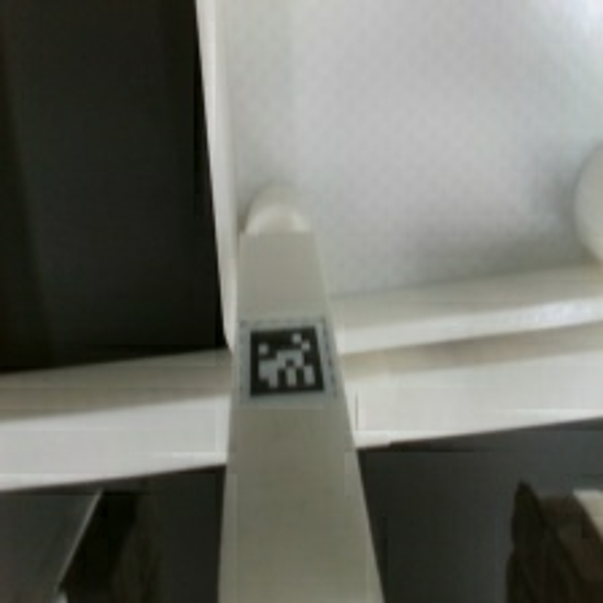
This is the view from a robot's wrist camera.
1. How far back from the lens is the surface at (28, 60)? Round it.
7 inches.
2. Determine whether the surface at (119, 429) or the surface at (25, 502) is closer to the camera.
The surface at (119, 429).
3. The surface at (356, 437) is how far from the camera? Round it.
8 inches.
